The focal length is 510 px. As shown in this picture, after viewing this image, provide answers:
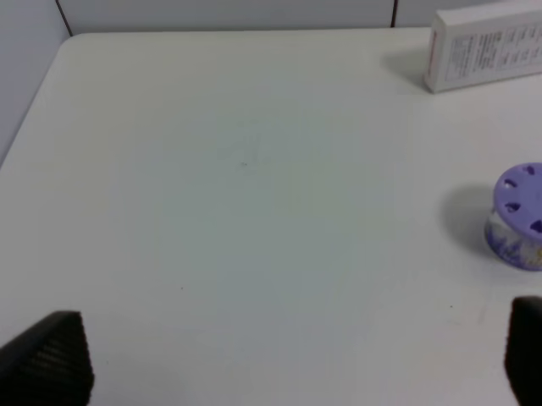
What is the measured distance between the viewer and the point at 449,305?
38.2 centimetres

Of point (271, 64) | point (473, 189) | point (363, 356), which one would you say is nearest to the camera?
point (363, 356)

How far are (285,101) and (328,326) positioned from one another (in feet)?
0.856

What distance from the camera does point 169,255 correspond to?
420mm

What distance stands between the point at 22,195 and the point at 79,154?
0.212ft

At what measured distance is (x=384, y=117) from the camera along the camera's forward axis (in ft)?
1.700

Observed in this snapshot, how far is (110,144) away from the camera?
0.509m

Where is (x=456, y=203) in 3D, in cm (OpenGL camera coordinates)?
(15.5, 0.2, -44.4)

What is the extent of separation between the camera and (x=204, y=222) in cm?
44.1

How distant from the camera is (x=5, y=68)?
510mm

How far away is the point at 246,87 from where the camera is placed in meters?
0.558

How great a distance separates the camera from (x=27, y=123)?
53.3 cm

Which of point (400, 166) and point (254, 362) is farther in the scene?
point (400, 166)

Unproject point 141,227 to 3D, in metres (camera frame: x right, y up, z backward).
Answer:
(-0.115, -0.018, -0.441)

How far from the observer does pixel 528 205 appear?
37.8 centimetres

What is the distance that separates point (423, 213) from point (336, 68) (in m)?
0.218

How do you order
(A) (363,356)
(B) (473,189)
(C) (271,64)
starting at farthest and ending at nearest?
(C) (271,64) → (B) (473,189) → (A) (363,356)

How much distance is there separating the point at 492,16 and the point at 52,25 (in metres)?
0.478

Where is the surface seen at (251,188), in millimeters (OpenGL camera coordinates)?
(-22, 16, -465)

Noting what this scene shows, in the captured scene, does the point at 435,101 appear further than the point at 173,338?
Yes

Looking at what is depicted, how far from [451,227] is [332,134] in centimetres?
14.8

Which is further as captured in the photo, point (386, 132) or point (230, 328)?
point (386, 132)

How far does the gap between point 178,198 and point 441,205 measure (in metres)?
0.231
